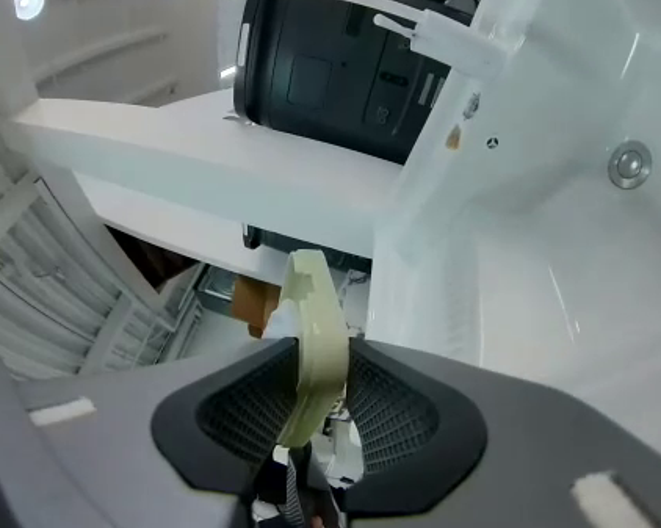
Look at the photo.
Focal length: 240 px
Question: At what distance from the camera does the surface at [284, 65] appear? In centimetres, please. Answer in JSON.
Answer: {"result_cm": 54.2}

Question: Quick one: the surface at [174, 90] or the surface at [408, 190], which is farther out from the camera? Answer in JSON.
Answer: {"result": "surface at [174, 90]"}

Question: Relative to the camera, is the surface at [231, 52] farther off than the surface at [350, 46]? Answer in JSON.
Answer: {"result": true}

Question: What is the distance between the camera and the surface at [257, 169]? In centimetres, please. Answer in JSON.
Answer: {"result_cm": 53.8}

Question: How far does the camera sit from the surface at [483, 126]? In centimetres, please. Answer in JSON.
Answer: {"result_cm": 24.1}

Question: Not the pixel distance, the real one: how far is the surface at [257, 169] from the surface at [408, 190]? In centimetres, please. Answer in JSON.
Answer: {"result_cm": 36.0}

